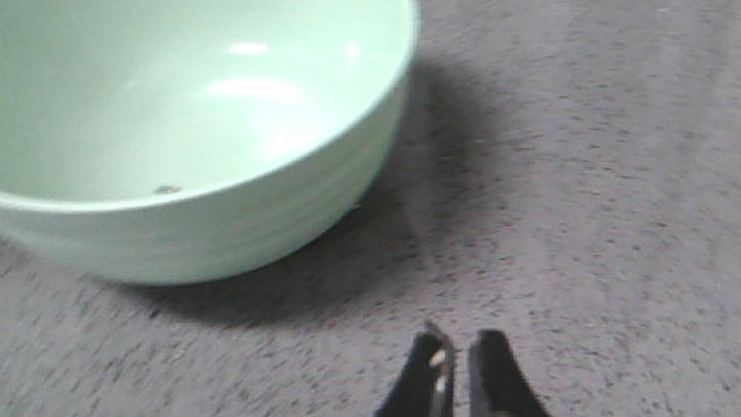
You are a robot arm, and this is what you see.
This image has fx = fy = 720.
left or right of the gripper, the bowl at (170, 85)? Left.
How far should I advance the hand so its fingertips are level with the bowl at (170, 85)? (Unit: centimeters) ~26.4 centimeters.
